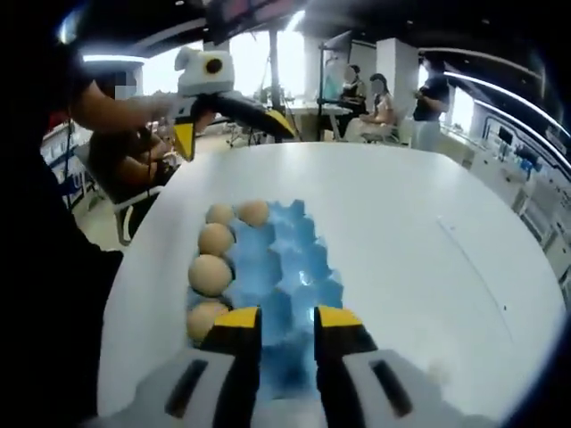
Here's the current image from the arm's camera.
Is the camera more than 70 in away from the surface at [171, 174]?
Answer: no
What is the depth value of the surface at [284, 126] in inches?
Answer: approximately 7.9 in
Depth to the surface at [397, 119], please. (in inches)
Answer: approximately 67.1 in
